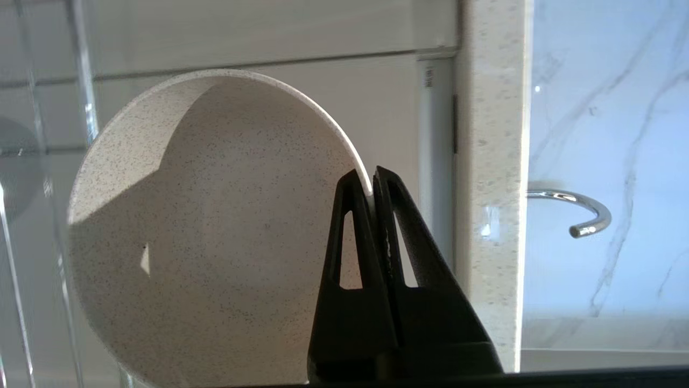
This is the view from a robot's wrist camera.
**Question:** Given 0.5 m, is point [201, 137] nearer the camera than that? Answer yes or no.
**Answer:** yes

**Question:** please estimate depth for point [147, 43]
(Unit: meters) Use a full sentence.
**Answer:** The z-distance from the camera to point [147, 43] is 0.290 m.

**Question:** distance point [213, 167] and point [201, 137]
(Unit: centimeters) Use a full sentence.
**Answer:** From point [213, 167] to point [201, 137] it is 1.8 cm.

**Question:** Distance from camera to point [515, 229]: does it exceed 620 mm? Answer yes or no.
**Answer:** no

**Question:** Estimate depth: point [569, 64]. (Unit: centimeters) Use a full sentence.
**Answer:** The range from the camera to point [569, 64] is 63.9 cm.

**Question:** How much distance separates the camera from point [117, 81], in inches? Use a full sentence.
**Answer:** The distance between the lens and point [117, 81] is 11.7 in.

